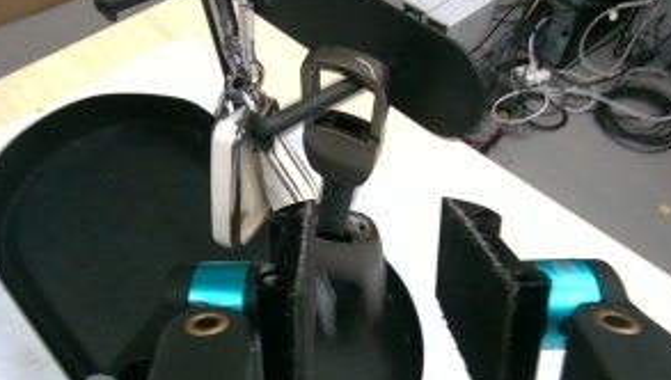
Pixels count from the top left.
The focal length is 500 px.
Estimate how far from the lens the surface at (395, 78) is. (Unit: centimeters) 12.2
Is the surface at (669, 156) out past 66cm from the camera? Yes
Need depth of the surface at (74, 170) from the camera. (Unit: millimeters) 338
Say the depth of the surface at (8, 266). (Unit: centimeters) 28.6
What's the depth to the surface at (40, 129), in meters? 0.330
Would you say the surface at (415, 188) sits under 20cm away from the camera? No
